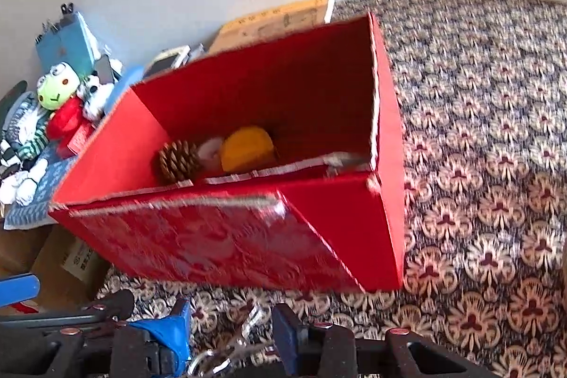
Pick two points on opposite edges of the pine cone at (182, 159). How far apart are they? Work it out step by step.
Actual size ≈ 4.6 cm
Endpoints: (159, 165), (197, 157)
Size in the image = √((197 − 159)² + (165 − 157)²) = 39 px
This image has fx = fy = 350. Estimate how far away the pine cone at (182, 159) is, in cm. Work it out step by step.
Distance from the camera = focal length × actual size ÷ size in the image = 350 × 4.6 ÷ 39 = 41.3 cm
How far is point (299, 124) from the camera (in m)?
0.366
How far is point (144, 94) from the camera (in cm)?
38.8
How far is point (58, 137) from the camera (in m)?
0.751
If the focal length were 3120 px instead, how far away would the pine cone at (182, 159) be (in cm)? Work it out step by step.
Distance from the camera = focal length × actual size ÷ size in the image = 3120 × 4.6 ÷ 39 = 368.0 cm
